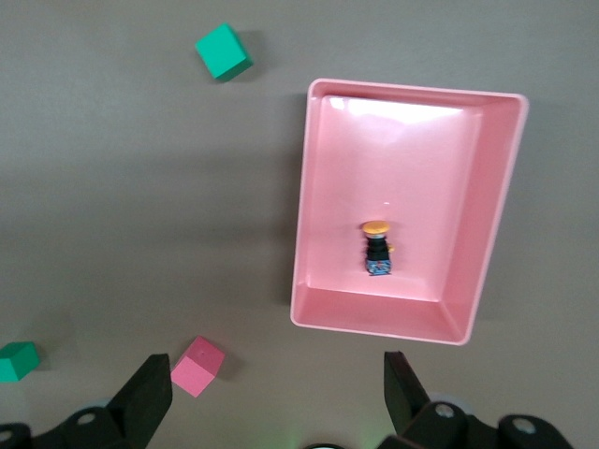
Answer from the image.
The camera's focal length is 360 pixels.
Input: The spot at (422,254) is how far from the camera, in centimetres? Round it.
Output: 56 centimetres or so.
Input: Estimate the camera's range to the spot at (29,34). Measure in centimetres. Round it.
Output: Estimated at 52 centimetres.
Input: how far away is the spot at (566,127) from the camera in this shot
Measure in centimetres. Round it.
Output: It's roughly 48 centimetres from the lens.
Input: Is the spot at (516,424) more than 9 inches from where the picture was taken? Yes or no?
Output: No.
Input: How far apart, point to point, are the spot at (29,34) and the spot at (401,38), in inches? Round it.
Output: They're about 21 inches apart.
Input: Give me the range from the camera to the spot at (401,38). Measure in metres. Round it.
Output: The camera is 0.47 metres from the spot at (401,38).
